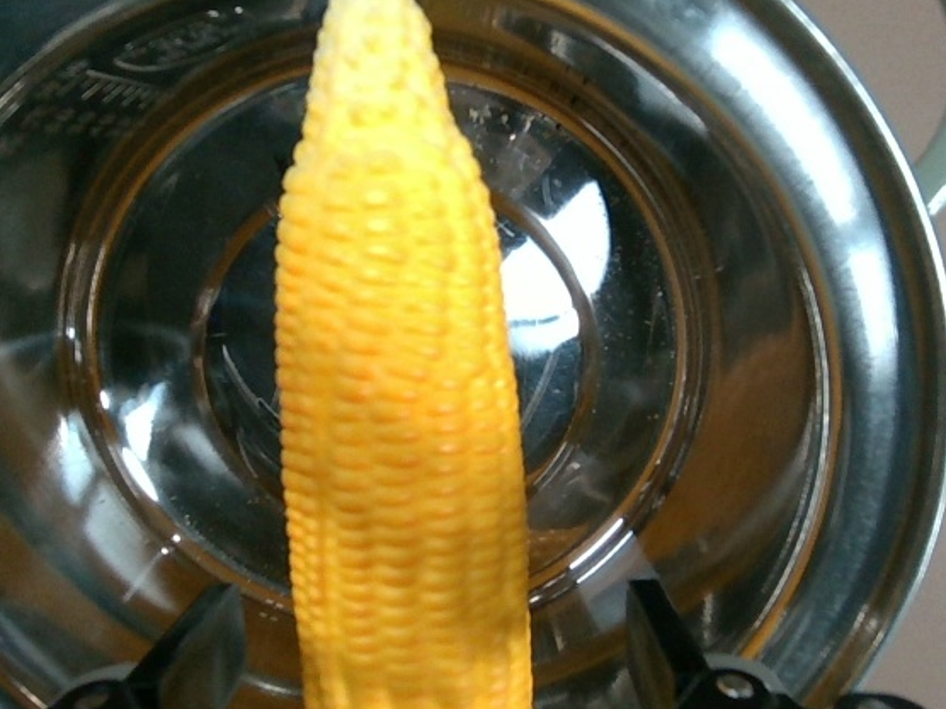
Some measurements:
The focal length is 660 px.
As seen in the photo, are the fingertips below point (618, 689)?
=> no
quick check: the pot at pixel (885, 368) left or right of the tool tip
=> right
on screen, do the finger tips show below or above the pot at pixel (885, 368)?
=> below
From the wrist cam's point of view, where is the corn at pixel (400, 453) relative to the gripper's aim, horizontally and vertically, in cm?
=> left: 0.5; up: 4.3
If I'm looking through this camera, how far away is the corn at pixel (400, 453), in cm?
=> 13.0
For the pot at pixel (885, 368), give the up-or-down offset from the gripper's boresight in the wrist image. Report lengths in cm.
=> up: 6.0
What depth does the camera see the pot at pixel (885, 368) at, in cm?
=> 13.0
